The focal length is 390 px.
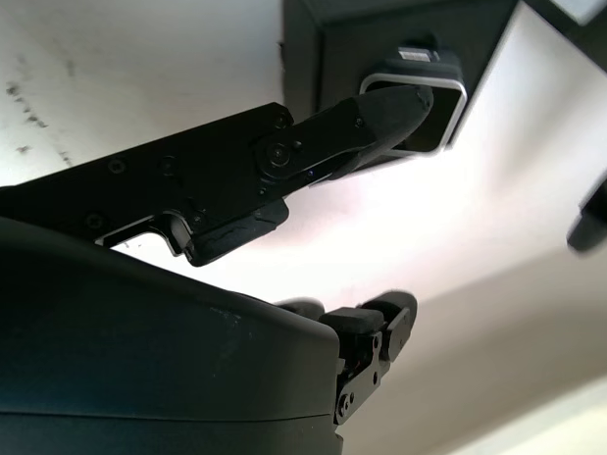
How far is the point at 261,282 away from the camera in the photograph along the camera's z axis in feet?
1.26

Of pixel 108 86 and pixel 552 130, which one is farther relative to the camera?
pixel 552 130

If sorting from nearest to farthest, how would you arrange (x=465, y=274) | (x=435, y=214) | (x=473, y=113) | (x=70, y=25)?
1. (x=70, y=25)
2. (x=473, y=113)
3. (x=435, y=214)
4. (x=465, y=274)

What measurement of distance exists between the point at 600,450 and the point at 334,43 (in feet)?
3.73

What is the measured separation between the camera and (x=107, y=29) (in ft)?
0.46

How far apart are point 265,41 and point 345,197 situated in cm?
15.4

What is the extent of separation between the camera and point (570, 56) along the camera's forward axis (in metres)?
0.25

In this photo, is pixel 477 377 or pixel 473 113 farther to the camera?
pixel 477 377

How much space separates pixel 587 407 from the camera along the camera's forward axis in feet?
2.44

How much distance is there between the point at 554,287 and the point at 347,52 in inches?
46.71

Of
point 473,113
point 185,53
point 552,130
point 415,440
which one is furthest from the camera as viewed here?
point 415,440

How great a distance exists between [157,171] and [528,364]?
116.5 cm

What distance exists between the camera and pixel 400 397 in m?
0.93

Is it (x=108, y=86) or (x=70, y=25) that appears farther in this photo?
(x=108, y=86)

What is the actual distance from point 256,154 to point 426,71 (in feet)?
0.31

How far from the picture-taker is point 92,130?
17.4cm

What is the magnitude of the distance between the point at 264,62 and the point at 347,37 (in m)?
0.06

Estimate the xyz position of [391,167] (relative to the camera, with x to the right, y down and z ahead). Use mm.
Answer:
(66, -45, 288)

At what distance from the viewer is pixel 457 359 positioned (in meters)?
0.99

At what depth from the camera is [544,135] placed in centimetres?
33.8

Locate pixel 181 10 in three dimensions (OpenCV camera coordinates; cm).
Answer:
(-4.5, -8.1, 14.4)

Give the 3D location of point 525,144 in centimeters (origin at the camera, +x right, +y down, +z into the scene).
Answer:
(19.8, -7.4, 33.8)

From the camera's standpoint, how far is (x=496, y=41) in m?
0.16
